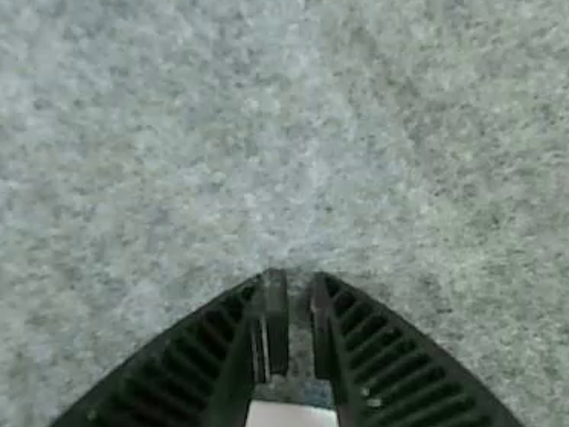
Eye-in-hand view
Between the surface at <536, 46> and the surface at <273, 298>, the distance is 2 inches.
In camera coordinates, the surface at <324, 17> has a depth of 4 inches.
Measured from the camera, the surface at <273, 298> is 4 inches away.
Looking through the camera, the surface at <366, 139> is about 4 inches away.
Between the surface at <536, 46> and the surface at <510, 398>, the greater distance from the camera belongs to the surface at <510, 398>.
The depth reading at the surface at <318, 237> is 5 inches.
